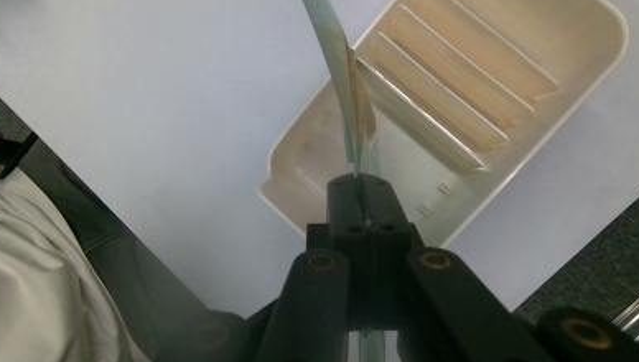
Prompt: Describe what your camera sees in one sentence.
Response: A black gripper holds a thin, translucent strip upright over a cream plastic tray with raised ridges, which sits on a white surface, with beige fabric at the lower left.

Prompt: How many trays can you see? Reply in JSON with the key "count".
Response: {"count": 1}

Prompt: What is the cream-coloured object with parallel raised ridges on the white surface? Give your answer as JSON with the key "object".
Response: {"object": "plastic tray"}

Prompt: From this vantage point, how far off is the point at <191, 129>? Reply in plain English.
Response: Roughly 360 mm.

